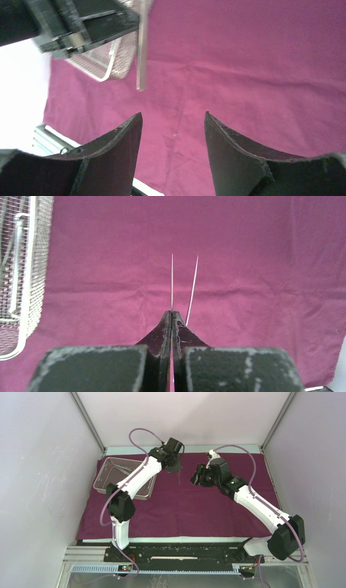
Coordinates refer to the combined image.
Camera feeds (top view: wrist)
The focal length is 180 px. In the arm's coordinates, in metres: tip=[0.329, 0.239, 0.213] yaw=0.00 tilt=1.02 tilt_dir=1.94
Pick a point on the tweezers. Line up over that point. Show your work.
Tweezers: pixel (141, 53)
Spot straight below the gripper: (228, 110)
Offset right in the picture ≈ -0.058 m
Offset up in the picture ≈ 0.070 m
Picture right, in the arm's axes = (cos(yaw), sin(yaw)) = (cos(0.00), sin(0.00)) = (1.000, 0.000)
Picture up, in the arm's axes = (-sin(yaw), cos(yaw)) = (0.000, 1.000)
Move = offset right × picture right + offset up × picture up = -0.058 × (1.000, 0.000) + 0.070 × (0.000, 1.000) = (-0.058, 0.070) m
New position = tip + move = (0.329, 0.239) + (-0.058, 0.070) = (0.271, 0.309) m
Distance to move = √((-0.058)² + 0.070²) = 0.091 m
Lined up already (within 0.02 m)? 0.091 ≥ 0.02, so no
